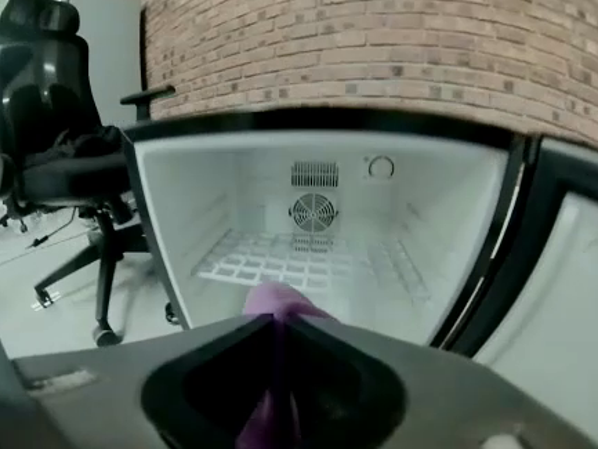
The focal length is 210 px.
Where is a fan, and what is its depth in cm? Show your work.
Pixel: (312, 213)
Opposite edges: (299, 198), (328, 227)
Span in the image = √((328 - 299)² + (227 - 198)²) = 41 px
Actual span ≈ 8.3 cm
Distance from the camera = focal length × actual span / span in the image = 210 × 8.3 / 41 = 42.5 cm
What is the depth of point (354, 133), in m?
0.151
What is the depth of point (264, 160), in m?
0.398
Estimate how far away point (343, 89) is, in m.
0.666
